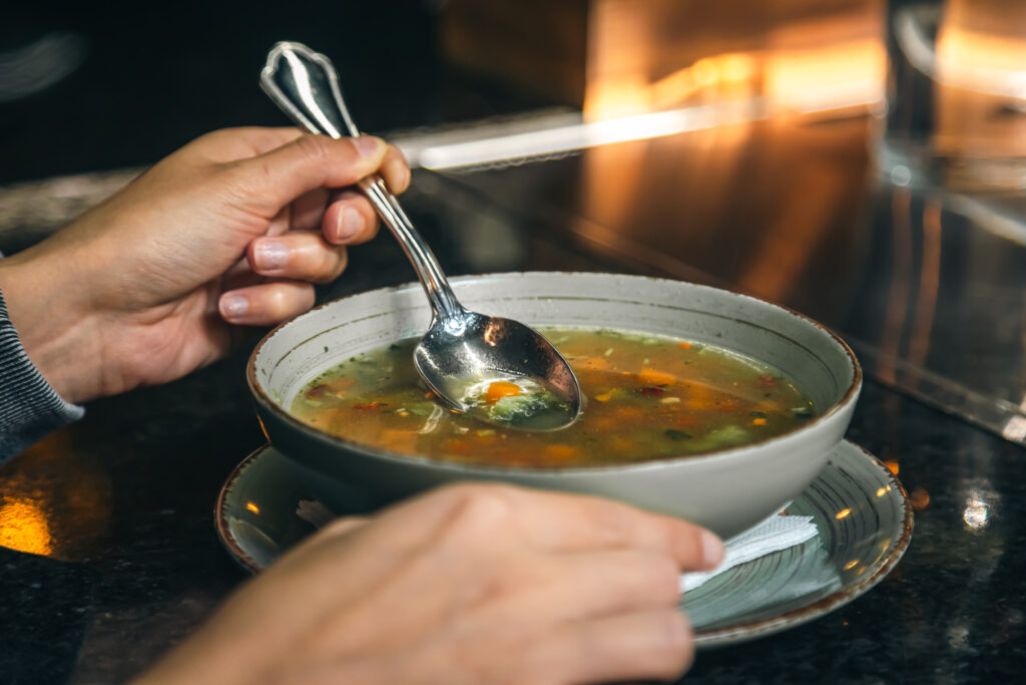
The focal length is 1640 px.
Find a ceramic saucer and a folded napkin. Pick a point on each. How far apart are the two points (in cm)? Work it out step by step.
Ceramic saucer: at (717, 606), depth ~ 43.8 cm
Folded napkin: at (757, 546), depth ~ 46.1 cm
Gap across the image ~ 1.9 cm
Depth gap = 46.1 - 43.8 = 2.3 cm
Total distance = sqrt(gap across the image**2 + depth gap**2) = sqrt(1.9**2 + 2.3**2) = 3.0 cm
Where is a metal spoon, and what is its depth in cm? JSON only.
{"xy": [452, 326], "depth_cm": 55.4}
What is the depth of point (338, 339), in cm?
54.2
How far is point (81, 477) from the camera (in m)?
0.554
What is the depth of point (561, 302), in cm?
57.9
